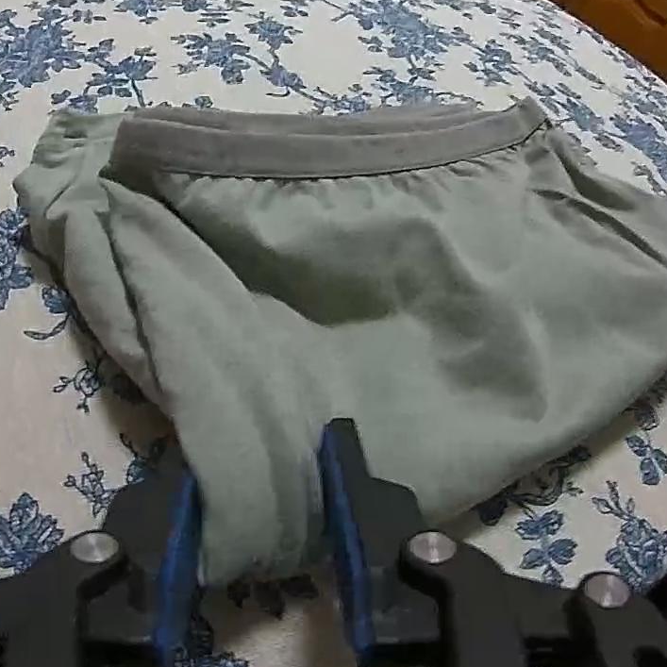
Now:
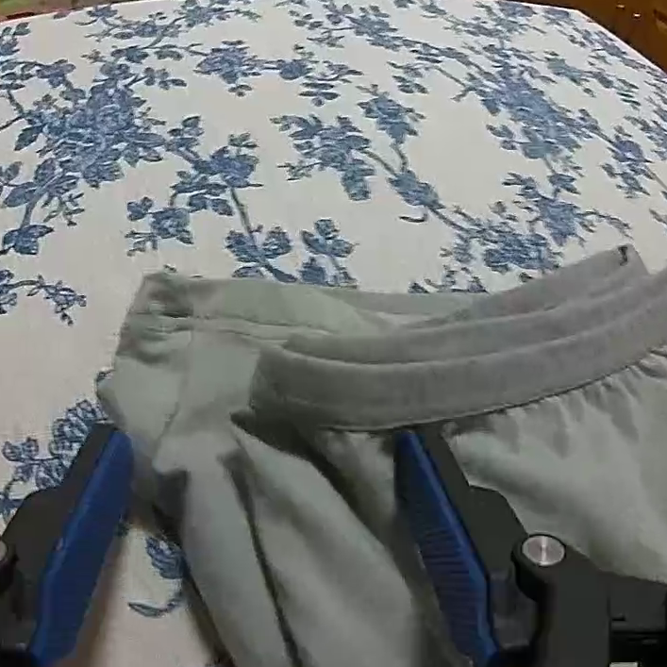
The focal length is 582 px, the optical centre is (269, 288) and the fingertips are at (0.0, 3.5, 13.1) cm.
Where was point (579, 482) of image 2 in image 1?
[384, 235]
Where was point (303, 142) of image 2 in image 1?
[194, 51]
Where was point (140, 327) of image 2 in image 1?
[47, 145]
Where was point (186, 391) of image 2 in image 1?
[77, 179]
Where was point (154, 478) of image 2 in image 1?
[45, 227]
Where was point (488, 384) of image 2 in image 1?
[297, 155]
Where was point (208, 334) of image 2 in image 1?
[97, 145]
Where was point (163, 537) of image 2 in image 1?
[54, 284]
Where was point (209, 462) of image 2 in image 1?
[87, 212]
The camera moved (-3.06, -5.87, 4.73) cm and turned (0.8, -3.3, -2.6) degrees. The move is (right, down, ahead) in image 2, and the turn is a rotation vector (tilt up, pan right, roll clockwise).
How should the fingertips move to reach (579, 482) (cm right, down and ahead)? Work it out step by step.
Same point in image 1: (384, 235)
Lens distortion: too large to triangulate
Depth ≈ 12.1 cm
Right of the camera ≈ 7.5 cm
Down from the camera ≈ 4.7 cm
From the fingertips = (right, down, depth) - fingertips = (7.5, 4.7, 12.1) - (0.0, 3.5, 13.1) = (7.5, 1.2, -1.0) cm
Is that point where the fingertips would close? no
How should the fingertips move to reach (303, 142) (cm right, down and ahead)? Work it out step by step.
Same point in image 1: (194, 51)
Lens distortion: too large to triangulate
Depth ≈ 23.5 cm
Right of the camera = (x - centre x) · depth / focal length = (303 - 269) · 23.5 / 582 = 1.4 cm
Down from the camera = (y - centre y) · depth / focal length = (142 - 288) · 23.5 / 582 = -5.9 cm
From the fingertips = (right, down, depth) - fingertips = (1.4, -5.9, 23.5) - (0.0, 3.5, 13.1) = (1.4, -9.4, 10.4) cm
Is that point where the fingertips would close? no
